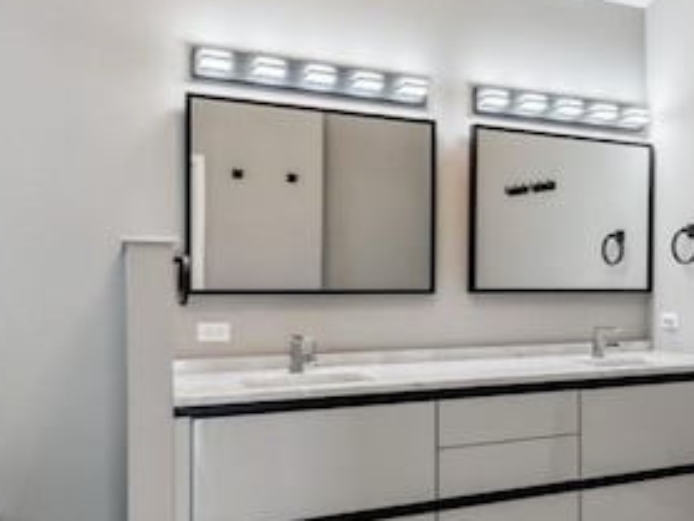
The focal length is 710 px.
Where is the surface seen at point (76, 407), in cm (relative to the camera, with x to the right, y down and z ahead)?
(-91, 52, 271)

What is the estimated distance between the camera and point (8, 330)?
2654 mm

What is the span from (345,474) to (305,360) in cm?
58

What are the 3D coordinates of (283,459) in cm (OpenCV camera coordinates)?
(-18, 62, 224)

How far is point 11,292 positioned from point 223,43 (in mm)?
1163

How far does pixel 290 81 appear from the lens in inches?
114

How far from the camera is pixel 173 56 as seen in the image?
9.28 ft

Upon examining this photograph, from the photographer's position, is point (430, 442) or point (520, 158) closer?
point (430, 442)

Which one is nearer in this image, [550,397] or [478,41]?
[550,397]

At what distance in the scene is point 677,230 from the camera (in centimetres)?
311

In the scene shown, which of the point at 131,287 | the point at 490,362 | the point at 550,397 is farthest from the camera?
the point at 490,362

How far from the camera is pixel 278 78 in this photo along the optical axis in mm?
2875

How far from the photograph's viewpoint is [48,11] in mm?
2731

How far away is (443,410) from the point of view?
240cm

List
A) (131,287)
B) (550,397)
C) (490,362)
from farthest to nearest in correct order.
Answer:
1. (490,362)
2. (550,397)
3. (131,287)

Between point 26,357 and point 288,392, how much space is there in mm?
984

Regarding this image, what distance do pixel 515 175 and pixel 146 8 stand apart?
5.25ft

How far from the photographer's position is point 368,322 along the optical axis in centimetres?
298

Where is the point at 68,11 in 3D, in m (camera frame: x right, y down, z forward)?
(-0.92, -0.86, 2.75)

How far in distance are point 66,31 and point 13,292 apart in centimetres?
92

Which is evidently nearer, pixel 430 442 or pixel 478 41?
pixel 430 442

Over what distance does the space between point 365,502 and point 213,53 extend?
171cm

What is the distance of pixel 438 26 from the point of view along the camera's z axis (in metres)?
3.12
